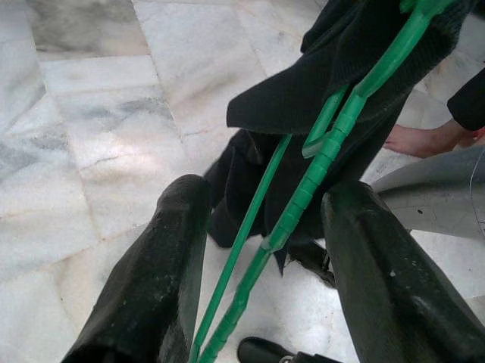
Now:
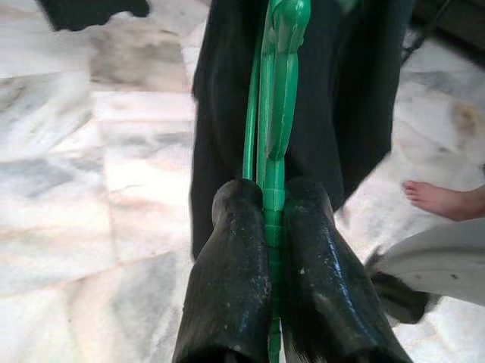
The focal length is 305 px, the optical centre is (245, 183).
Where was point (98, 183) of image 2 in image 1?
[65, 161]
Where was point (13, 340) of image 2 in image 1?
[7, 325]
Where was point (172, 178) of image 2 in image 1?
[143, 147]
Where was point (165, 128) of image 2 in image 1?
[128, 95]
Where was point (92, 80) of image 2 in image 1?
[37, 50]
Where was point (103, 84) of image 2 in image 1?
[51, 53]
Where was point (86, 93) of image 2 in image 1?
[34, 65]
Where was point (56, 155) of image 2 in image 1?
[14, 136]
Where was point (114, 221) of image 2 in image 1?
[89, 198]
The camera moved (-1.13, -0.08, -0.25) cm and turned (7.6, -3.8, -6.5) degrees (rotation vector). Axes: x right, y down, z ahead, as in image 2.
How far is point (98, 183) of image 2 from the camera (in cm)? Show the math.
Match in image 1: (65, 161)
Lens distortion: small
Corrected for the turn = (65, 161) rotated by (-7.6, 3.8, 6.5) degrees = (93, 183)
Shift in x = 93 - 98 = -5 px, too small to triangulate
Estimated depth: about 81.8 cm
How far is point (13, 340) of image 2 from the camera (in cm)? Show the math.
Match in image 1: (7, 325)
Lens distortion: small
Corrected for the turn = (7, 325) rotated by (-7.6, 3.8, 6.5) degrees = (7, 341)
Shift in x = 7 - 13 = -6 px, too small to triangulate
Estimated depth: about 63.4 cm
